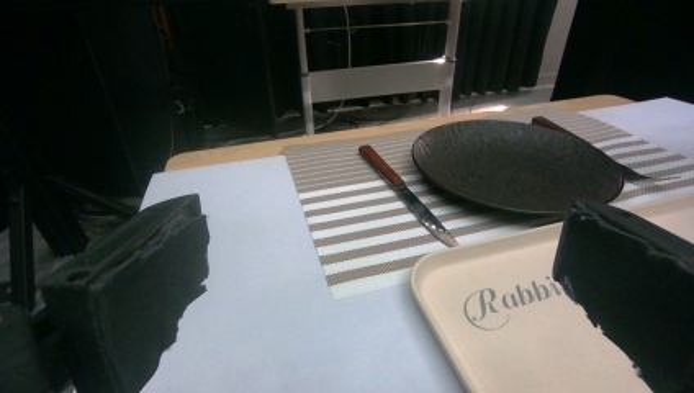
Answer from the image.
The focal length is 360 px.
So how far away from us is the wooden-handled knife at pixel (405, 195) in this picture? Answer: Somewhere near 35.8 centimeters.
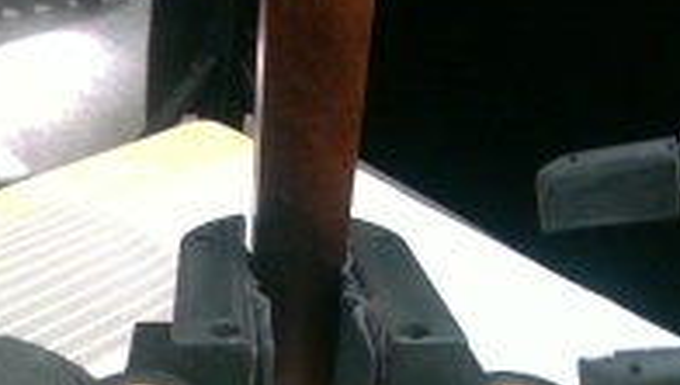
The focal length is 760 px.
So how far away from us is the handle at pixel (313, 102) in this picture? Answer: Somewhere near 8.4 centimeters.
